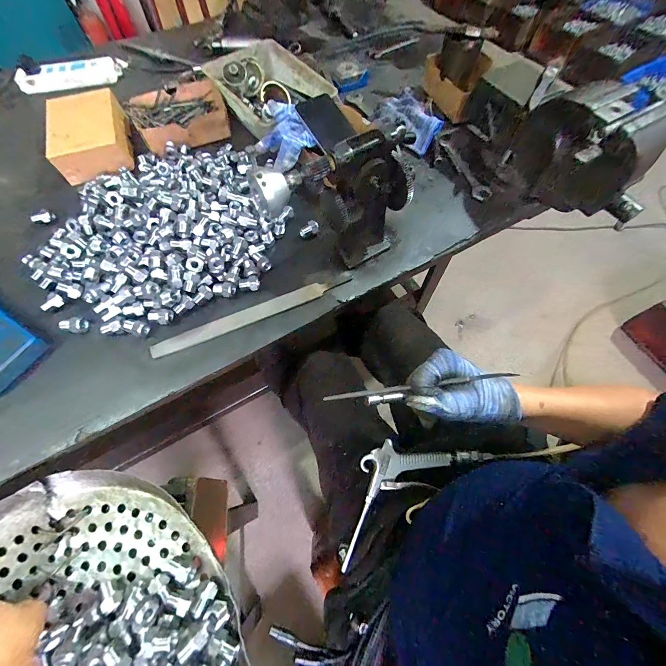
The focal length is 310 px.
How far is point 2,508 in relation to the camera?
13.73 inches

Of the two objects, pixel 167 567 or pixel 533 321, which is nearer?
pixel 167 567

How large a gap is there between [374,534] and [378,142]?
0.497 metres

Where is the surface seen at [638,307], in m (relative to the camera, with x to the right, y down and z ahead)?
(1.151, -0.097, 1.207)

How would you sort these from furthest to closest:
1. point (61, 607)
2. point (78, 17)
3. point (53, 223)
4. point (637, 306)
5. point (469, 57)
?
point (78, 17) → point (637, 306) → point (469, 57) → point (53, 223) → point (61, 607)

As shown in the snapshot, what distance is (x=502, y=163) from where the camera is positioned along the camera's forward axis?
0.565 meters

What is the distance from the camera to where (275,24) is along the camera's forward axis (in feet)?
2.786

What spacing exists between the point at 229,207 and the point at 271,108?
204 millimetres

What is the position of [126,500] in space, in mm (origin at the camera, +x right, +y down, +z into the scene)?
(-260, 210, 387)

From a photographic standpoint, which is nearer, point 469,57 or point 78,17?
point 469,57

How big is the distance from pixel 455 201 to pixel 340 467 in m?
0.497

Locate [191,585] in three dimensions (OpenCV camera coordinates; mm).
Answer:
(-161, 286, 353)

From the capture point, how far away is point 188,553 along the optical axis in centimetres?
36.6

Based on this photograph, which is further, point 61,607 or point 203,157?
point 203,157

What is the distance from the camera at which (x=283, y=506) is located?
0.863 m

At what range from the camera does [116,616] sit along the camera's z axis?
13.55 inches

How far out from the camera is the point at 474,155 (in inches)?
23.25

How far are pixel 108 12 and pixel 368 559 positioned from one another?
2535mm

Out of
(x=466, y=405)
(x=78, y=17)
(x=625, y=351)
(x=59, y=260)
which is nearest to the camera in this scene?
(x=466, y=405)

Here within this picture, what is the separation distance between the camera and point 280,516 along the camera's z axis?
2.792 feet

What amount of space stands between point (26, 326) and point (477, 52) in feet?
3.015

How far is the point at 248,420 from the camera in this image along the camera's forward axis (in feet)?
3.059

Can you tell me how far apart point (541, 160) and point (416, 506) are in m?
0.570
